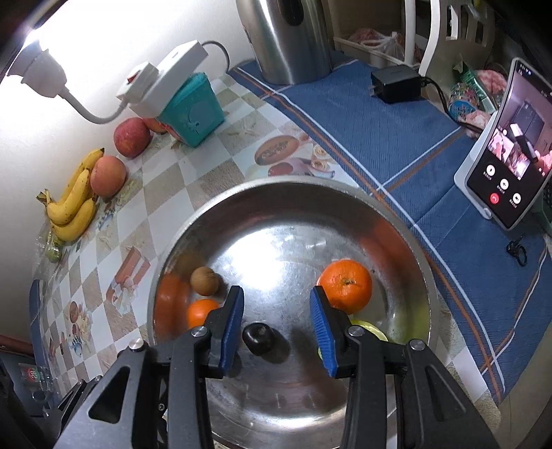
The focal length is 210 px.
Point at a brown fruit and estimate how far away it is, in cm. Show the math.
Location: (204, 279)
Edge pixels: (193, 271), (215, 292)
Span in pixels = sqrt((215 - 193)**2 + (292 - 271)**2) = 30 px
Physical span ~ 2.6 cm
Distance from the camera = focal length * physical span / span in pixels = 210 * 2.6 / 30 = 18.2 cm
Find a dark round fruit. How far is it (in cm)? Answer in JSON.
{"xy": [257, 335], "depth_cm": 14.2}
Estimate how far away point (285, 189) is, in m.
0.172
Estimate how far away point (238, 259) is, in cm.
19.1
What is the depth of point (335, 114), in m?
0.225
